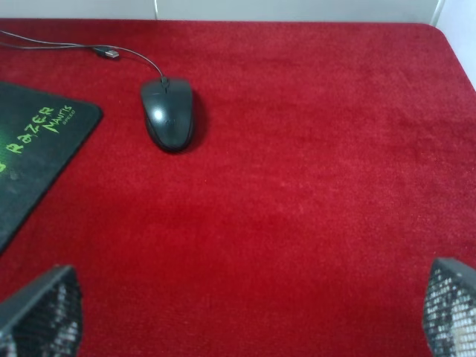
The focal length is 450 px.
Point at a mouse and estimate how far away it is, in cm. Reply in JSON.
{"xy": [167, 97], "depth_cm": 48.5}
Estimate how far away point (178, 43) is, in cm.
61.6
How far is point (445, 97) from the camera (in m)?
0.559
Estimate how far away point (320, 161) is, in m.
0.483
